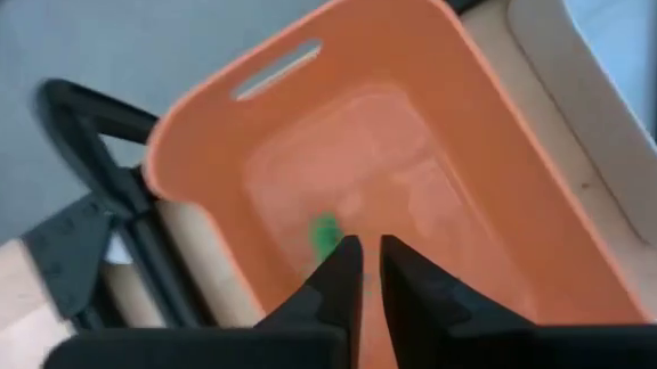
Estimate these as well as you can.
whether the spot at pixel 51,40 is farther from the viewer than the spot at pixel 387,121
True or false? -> True
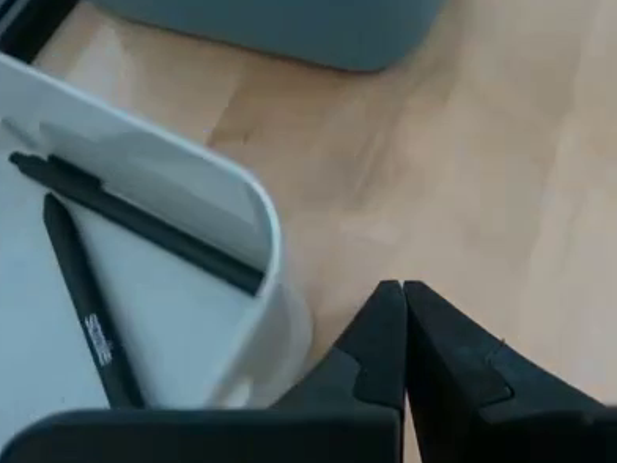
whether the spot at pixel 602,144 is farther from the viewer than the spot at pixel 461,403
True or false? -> True
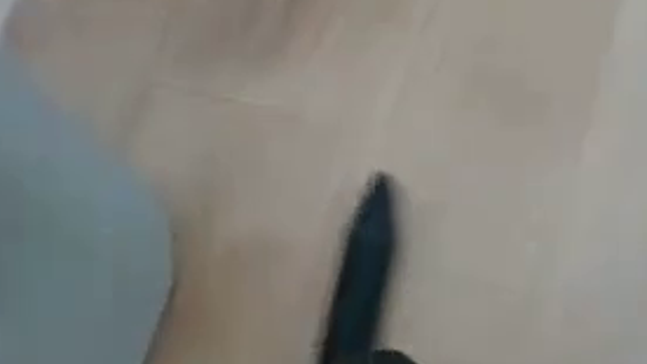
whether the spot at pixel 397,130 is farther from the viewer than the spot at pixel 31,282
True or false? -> True
